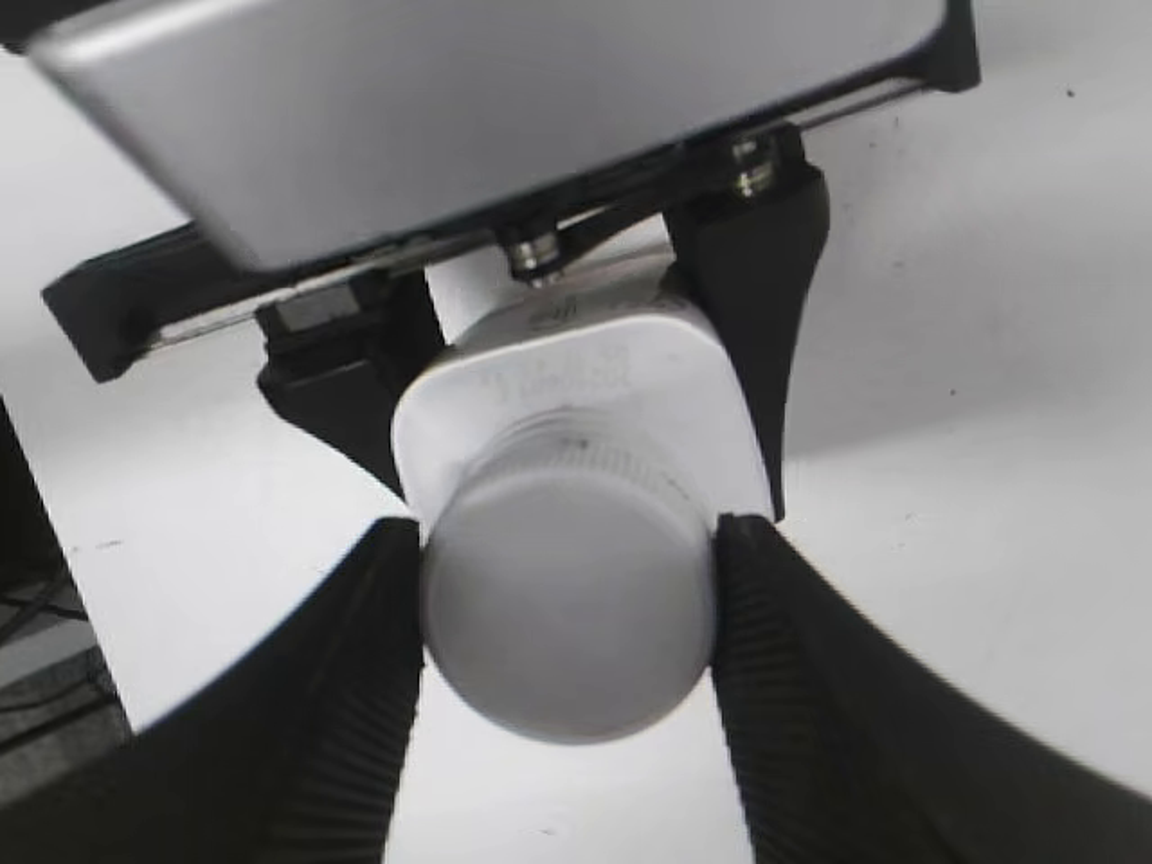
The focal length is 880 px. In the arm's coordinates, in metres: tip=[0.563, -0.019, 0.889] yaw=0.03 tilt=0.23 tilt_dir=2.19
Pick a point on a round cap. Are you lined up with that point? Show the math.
Round cap: pixel (567, 614)
Spot straight below the gripper: (571, 584)
Error right in the picture ≈ 0.000 m
Error up in the picture ≈ 0.001 m
Picture right, in the arm's axes = (cos(yaw), sin(yaw)) = (cos(0.03), sin(0.03)) = (1.000, 0.030)
Picture up, in the arm's axes = (-sin(yaw), cos(yaw)) = (-0.030, 1.000)
Move = error right × picture right + error up × picture up = 0.000 × (1.000, 0.030) + 0.001 × (-0.030, 1.000) = (0.000, 0.001) m
New position = tip + move = (0.563, -0.019) + (0.000, 0.001) = (0.563, -0.018) m
Length of the move = √(0.000² + 0.001²) = 0.001 m
Lined up (within 0.02 m)? 0.001 < 0.02, so yes
